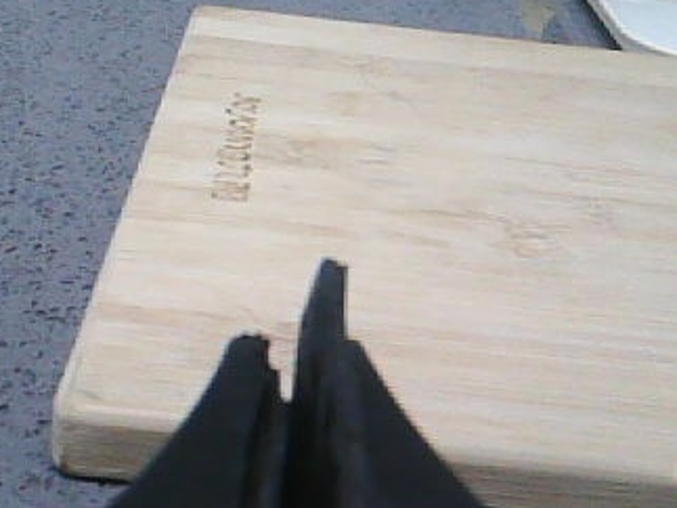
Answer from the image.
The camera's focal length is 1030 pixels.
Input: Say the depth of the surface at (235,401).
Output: 10.5 cm
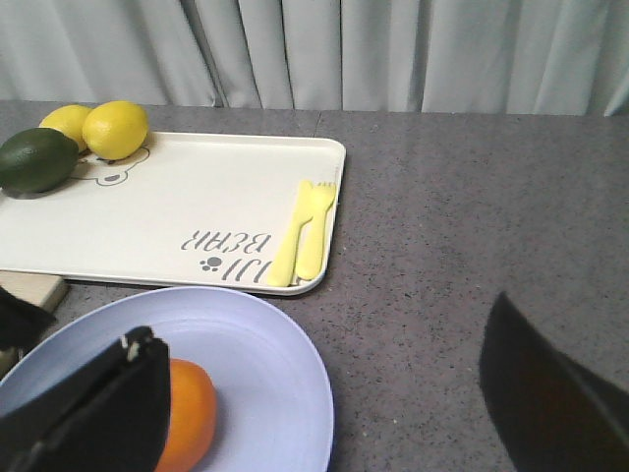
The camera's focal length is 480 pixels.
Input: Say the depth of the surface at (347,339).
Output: 37.7 cm
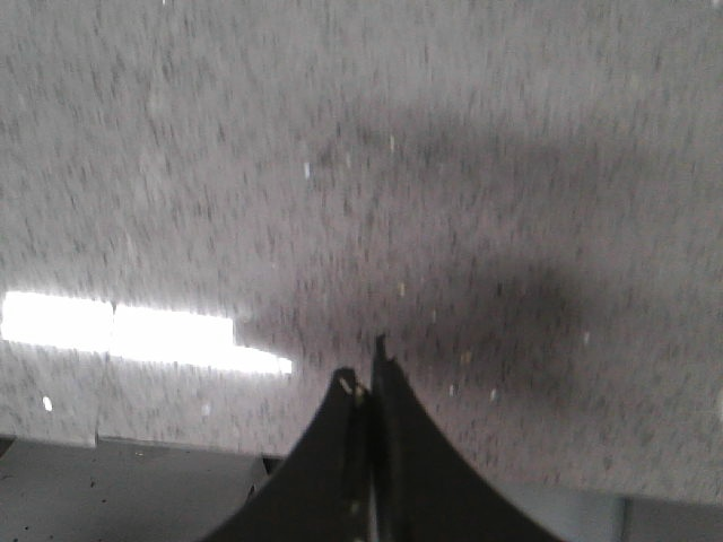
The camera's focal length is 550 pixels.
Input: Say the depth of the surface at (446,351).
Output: 26.2 cm
